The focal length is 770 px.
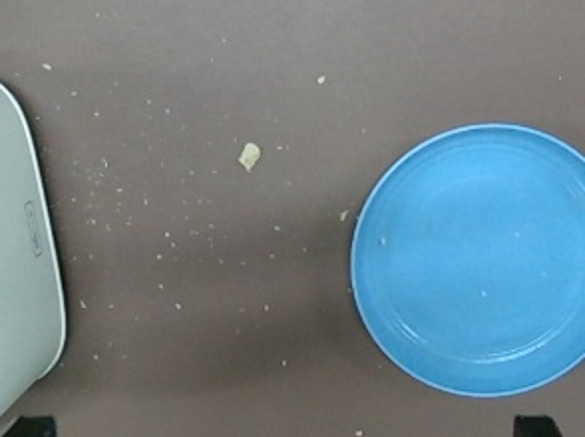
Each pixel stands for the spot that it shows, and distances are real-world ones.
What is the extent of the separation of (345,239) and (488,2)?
0.657ft

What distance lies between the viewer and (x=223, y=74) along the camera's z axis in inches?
21.66

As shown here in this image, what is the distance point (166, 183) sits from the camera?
567mm

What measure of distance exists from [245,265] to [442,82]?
196 millimetres

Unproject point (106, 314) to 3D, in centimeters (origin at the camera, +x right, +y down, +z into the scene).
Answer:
(-13.7, 7.0, 58.8)

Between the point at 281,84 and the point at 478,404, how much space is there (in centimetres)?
28.2

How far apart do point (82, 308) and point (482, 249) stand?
0.298m

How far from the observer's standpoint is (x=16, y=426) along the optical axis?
0.481ft

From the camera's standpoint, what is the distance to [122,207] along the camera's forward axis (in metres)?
0.572

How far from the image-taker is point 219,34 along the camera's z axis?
0.545 m

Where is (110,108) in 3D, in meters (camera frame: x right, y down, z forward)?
(-0.130, -0.080, 0.558)

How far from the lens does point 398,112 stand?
21.68 inches

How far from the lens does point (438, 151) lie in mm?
545

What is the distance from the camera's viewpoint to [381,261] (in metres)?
0.564

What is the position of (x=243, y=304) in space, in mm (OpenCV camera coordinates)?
(-35, 63, 583)

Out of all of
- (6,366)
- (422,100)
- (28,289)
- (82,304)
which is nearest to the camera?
(6,366)

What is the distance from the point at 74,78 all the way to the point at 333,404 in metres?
0.307

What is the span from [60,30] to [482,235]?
13.30 inches

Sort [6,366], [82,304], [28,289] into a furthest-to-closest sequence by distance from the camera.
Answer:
[82,304]
[28,289]
[6,366]

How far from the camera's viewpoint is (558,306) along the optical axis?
568mm

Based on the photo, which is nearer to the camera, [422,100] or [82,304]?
[422,100]

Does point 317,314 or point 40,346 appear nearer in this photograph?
point 40,346

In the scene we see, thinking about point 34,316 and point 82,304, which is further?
point 82,304
